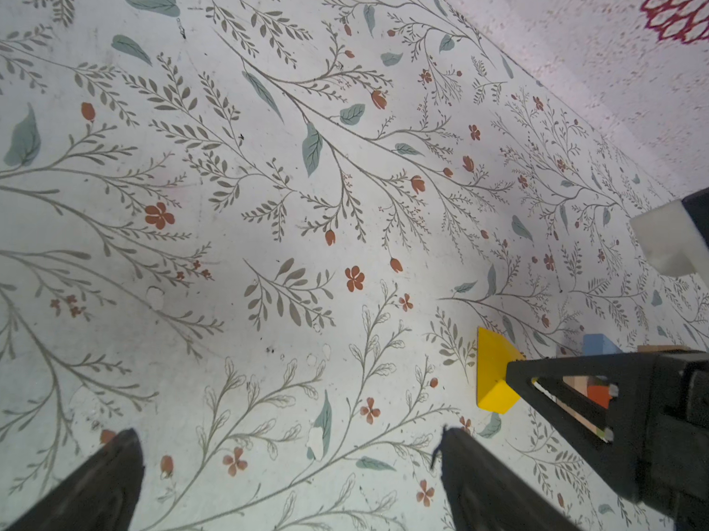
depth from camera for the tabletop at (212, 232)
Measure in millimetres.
Roughly 172 mm

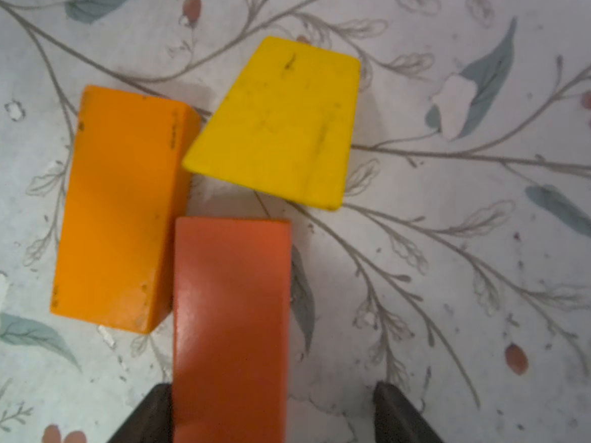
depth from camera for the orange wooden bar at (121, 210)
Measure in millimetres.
Roughly 85 mm

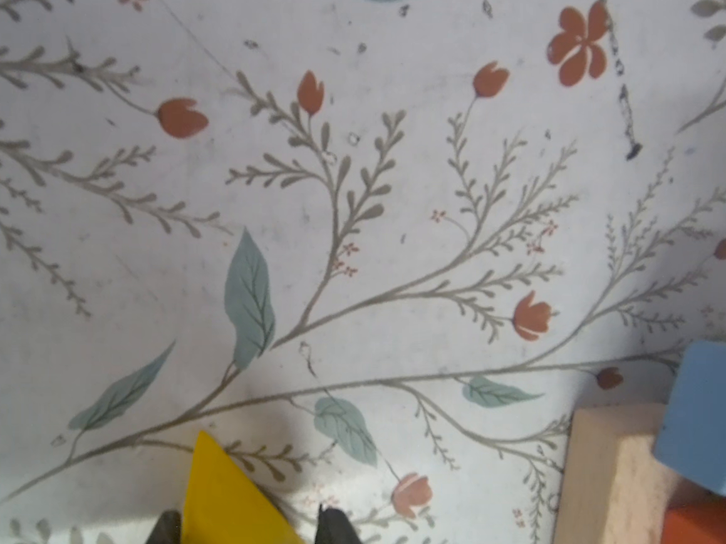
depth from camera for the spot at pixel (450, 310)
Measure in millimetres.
Roughly 113 mm

